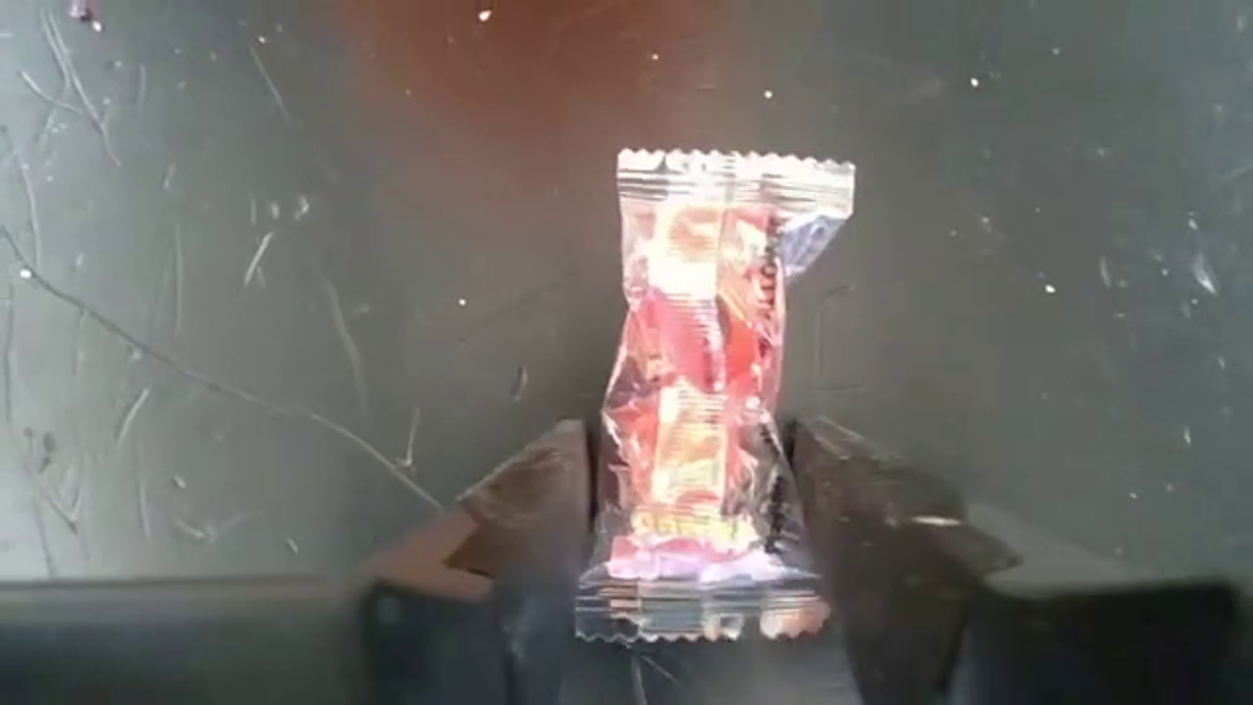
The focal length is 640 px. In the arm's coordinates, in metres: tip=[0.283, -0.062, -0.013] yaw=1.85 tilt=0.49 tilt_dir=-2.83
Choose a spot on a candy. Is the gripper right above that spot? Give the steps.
Candy: pixel (709, 392)
Going straight down, the gripper lands at: (687, 457)
Offset right in the image ~ 0.003 m
Offset up in the image ~ 0.011 m
Image right, in the arm's axes = (cos(yaw), sin(yaw)) = (cos(1.85), sin(1.85)) = (-0.276, 0.961)
Image up, in the arm's axes = (-sin(yaw), cos(yaw)) = (-0.961, -0.276)
Move = offset right * image right + offset up * image up = 0.003 * (-0.276, 0.961) + 0.011 * (-0.961, -0.276) = (-0.011, 0.000) m
New position = tip + move = (0.283, -0.062) + (-0.011, 0.000) = (0.272, -0.062) m
Distance to move = sqrt((-0.011)**2 + 0.000**2) = 0.011 m
Lined up (within 0.02 m)? 0.011 < 0.02, so yes
